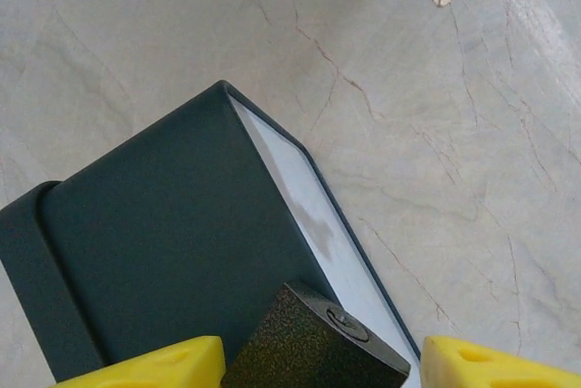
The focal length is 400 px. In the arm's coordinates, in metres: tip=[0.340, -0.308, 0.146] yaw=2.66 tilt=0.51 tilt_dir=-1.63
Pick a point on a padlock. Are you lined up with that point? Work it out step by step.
Padlock: at (307, 374)
Spot straight below the gripper: (323, 358)
Offset right in the image ≈ 0.001 m
Offset up in the image ≈ 0.003 m
Image right, in the arm's axes = (cos(yaw), sin(yaw)) = (cos(2.66), sin(2.66)) = (-0.886, 0.463)
Image up, in the arm's axes = (-sin(yaw), cos(yaw)) = (-0.463, -0.886)
Move = offset right × image right + offset up × image up = 0.001 × (-0.886, 0.463) + 0.003 × (-0.463, -0.886) = (-0.002, -0.002) m
New position = tip + move = (0.340, -0.308) + (-0.002, -0.002) = (0.338, -0.310) m
Distance to move = √((-0.002)² + (-0.002)²) = 0.003 m
Lined up (within 0.02 m)? 0.003 < 0.02, so yes
